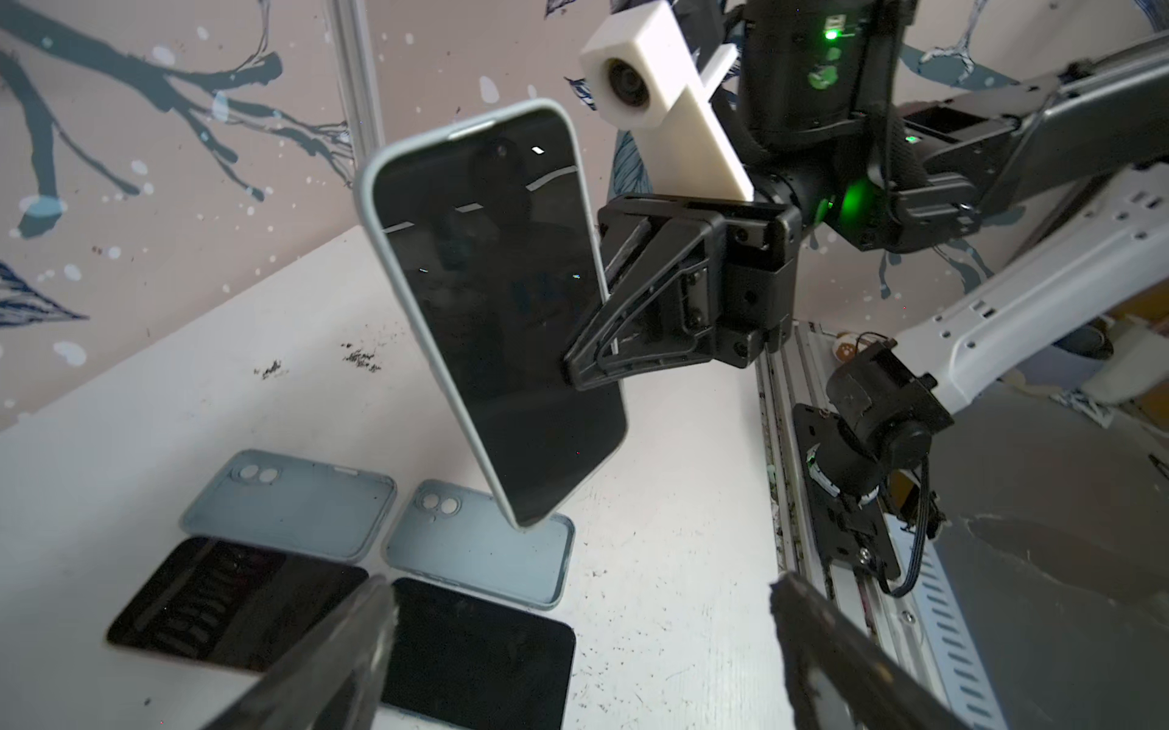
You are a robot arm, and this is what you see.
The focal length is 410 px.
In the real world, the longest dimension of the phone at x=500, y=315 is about 14.7 centimeters.
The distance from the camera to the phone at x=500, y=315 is 14.1 centimeters.
